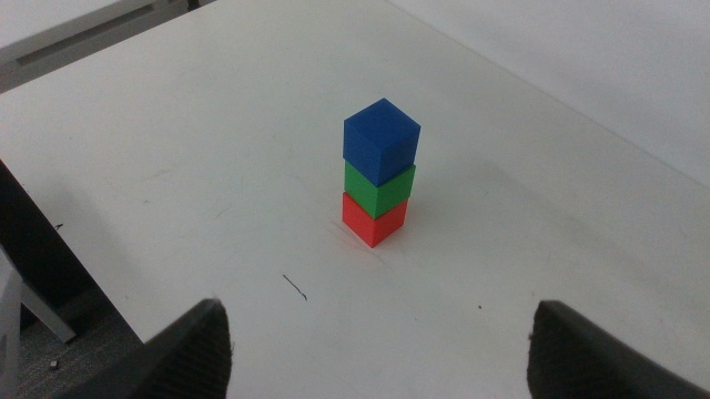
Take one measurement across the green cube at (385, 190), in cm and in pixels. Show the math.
Real size ~ 6.5 cm
Edge pixels: (345, 189), (410, 191)
Size in pixels = sqrt((410 - 345)**2 + (191 - 189)**2) = 65 px
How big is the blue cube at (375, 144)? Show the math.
Real size ~ 6.7 cm
Edge pixels: (355, 168), (403, 113)
Size in pixels = sqrt((403 - 355)**2 + (168 - 113)**2) = 73 px
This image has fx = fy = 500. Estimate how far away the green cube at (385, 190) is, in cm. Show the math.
Depth = focal length * real size / size in pixels = 500 * 6.5 / 65 = 50.0 cm
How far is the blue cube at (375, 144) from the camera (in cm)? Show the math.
Depth = focal length * real size / size in pixels = 500 * 6.7 / 73 = 45.9 cm
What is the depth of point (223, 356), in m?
0.112
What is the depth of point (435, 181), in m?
0.606
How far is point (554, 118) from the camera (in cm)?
68.1
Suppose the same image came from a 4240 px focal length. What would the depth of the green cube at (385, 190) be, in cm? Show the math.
Depth = focal length * real size / size in pixels = 4240 * 6.5 / 65 = 424.0 cm
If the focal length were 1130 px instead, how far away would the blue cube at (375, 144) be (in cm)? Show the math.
Depth = focal length * real size / size in pixels = 1130 * 6.7 / 73 = 103.7 cm
